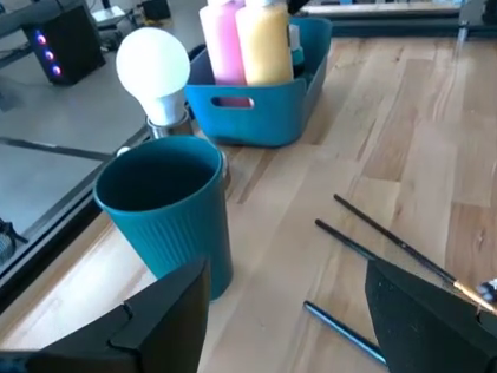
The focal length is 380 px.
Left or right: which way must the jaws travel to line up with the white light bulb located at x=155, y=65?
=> Left.
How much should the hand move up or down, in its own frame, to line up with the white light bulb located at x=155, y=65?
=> 2.5 in up.
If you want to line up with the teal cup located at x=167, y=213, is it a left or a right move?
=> Left.
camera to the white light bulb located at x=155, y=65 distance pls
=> 11.7 in.
